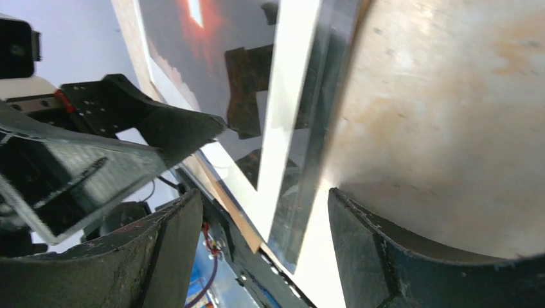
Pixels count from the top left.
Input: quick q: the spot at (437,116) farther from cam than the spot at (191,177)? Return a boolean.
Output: False
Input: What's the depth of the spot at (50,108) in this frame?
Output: 8 inches.
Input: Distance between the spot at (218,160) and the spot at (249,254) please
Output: 5 inches.
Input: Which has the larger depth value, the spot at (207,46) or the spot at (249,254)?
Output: The spot at (249,254).
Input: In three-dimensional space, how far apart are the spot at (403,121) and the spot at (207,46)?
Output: 6 inches.
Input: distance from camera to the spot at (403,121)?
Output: 4 inches.
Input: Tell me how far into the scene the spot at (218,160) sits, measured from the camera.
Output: 11 inches.
